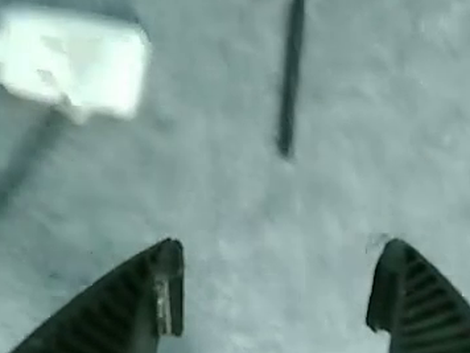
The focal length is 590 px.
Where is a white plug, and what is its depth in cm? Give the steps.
Pixel: (82, 62)
Edge pixels: (52, 104), (69, 11)
Apparent span = √((69 − 52)² + (104 − 11)²) = 95 px
Actual span ≈ 3.5 cm
Distance = focal length × actual span ÷ apparent span = 590 × 3.5 ÷ 95 = 21.7 cm
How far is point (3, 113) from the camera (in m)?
0.23
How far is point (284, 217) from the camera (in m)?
0.24
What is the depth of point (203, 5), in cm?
21.9
